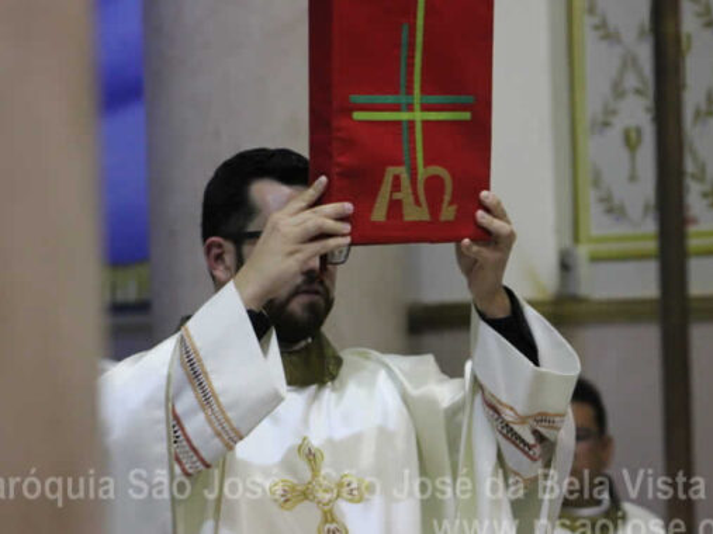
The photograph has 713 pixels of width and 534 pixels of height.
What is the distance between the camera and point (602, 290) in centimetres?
989

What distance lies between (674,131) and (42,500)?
2246mm

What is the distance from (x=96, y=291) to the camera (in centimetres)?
226

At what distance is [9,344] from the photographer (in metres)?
2.17

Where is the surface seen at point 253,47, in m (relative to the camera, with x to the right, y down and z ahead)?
(-0.30, -0.64, 8.49)

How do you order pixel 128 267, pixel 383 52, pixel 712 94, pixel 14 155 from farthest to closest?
pixel 128 267
pixel 712 94
pixel 383 52
pixel 14 155

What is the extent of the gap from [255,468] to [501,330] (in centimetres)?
59

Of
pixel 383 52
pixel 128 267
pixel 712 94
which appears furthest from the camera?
pixel 128 267

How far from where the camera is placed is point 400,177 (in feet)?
17.5

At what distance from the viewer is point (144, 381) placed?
5.40 metres

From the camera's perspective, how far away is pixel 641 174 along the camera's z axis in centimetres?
1003

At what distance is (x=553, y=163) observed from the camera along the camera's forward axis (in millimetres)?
9943

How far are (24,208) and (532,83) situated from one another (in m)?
7.73

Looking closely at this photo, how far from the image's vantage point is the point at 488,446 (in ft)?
19.0

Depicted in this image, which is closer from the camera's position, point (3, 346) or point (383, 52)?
point (3, 346)

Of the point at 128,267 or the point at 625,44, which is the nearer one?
the point at 625,44

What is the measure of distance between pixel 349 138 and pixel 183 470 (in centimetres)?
71

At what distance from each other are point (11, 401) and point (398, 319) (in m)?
7.38

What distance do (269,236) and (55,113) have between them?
318cm

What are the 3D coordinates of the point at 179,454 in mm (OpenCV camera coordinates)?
(-327, 346, 5411)

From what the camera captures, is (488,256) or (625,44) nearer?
(488,256)

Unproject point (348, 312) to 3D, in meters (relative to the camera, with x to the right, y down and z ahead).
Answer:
(-0.03, 0.14, 8.92)

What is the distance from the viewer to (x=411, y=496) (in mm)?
5948
